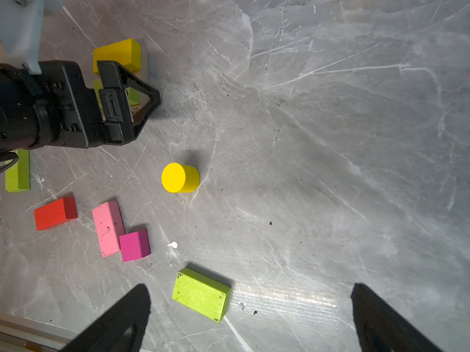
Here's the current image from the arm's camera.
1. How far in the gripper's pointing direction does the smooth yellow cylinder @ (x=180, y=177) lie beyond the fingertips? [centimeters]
Estimated 13 cm.
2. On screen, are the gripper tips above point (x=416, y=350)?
Yes.
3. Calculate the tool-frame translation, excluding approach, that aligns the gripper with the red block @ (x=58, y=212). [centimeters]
Go 26 cm left and 8 cm down.
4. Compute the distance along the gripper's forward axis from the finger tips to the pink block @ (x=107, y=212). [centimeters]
Roughly 15 cm.
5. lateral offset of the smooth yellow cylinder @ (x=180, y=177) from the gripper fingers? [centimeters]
Approximately 7 cm left.
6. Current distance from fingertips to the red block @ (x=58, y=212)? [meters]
That's about 0.33 m.
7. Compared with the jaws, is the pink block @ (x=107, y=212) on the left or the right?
Left, no doubt.
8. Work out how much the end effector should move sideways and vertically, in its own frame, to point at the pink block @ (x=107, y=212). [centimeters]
Shift 18 cm left and 7 cm down.
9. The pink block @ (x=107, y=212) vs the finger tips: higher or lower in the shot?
In the shot, the pink block @ (x=107, y=212) appears higher than the finger tips.
